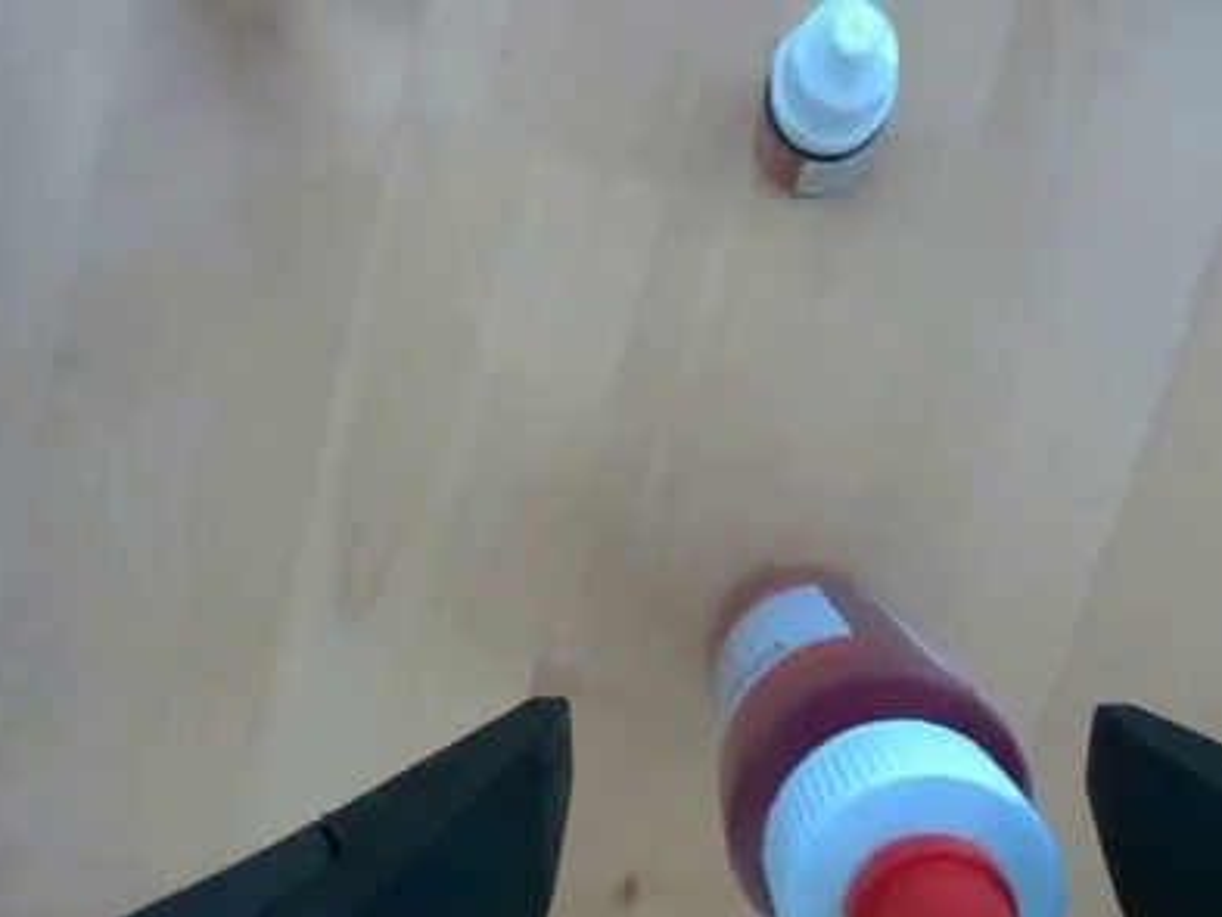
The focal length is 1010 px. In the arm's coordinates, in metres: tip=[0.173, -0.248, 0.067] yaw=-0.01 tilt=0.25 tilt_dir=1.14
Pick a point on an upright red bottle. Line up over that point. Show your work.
Upright red bottle: at (878, 815)
Spot straight below the gripper: (826, 744)
Gap right in the image: about 0.001 m
Gap up in the image: about -0.001 m
Image right, in the arm's axes = (cos(yaw), sin(yaw)) = (cos(-0.01), sin(-0.01)) = (1.000, -0.010)
Image up, in the arm's axes = (-sin(yaw), cos(yaw)) = (0.010, 1.000)
Move = gap right * image right + gap up * image up = 0.001 * (1.000, -0.010) + (-0.001) * (0.010, 1.000) = (0.001, -0.001) m
New position = tip + move = (0.173, -0.248) + (0.001, -0.001) = (0.174, -0.249) m
Length of the move = sqrt(0.001^2 + (-0.001)^2) = 0.001 m
Lined up already (within 0.02 m)? 0.001 < 0.02, so yes
